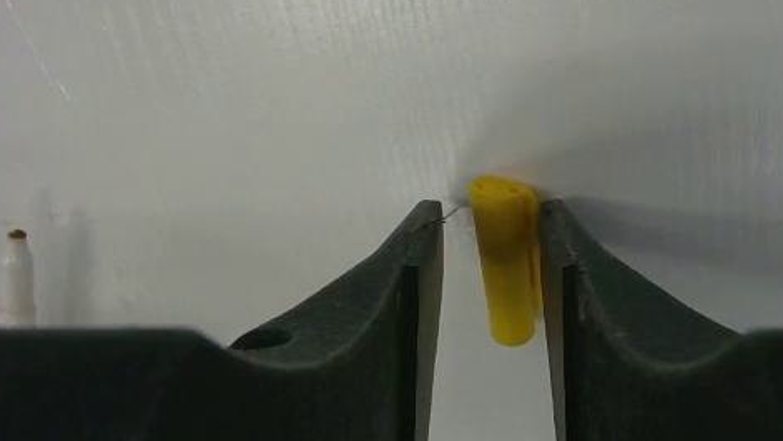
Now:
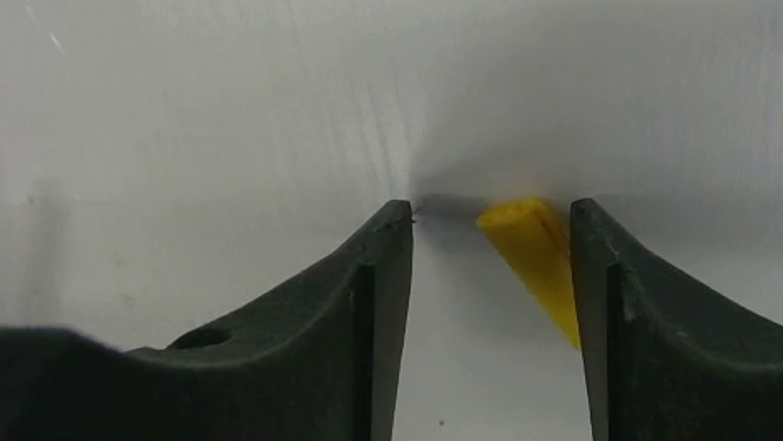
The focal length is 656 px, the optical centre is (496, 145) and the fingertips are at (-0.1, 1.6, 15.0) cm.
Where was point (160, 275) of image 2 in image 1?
[153, 284]
